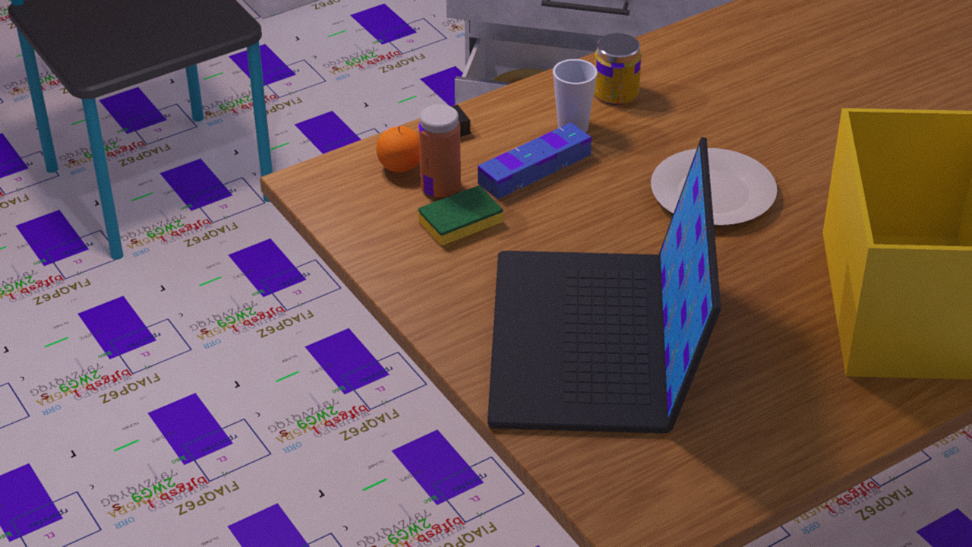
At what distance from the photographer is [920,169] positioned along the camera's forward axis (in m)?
2.457

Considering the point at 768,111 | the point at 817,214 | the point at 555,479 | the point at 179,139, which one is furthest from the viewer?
the point at 179,139

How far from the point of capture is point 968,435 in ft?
11.415

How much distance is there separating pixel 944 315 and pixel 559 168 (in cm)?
66.7

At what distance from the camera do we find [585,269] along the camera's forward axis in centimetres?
247.0

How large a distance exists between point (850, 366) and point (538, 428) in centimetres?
42.3

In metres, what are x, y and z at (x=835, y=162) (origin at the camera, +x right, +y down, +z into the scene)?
(0.487, -0.155, 2.447)

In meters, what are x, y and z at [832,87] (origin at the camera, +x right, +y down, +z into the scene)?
(0.558, -0.299, 2.828)

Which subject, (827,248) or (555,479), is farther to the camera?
(827,248)

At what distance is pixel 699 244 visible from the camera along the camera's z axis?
7.368ft

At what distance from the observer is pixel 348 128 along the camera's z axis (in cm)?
427.9

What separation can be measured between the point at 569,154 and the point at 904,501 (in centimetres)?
114.1

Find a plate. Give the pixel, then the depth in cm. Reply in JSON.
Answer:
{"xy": [730, 184], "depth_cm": 263.0}

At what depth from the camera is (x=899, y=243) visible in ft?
8.280

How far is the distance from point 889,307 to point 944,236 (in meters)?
0.343

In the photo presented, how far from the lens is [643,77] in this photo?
2.852 m

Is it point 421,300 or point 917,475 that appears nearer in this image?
point 421,300

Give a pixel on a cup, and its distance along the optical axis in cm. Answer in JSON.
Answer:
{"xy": [574, 92], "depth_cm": 266.8}

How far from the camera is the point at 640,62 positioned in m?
2.765
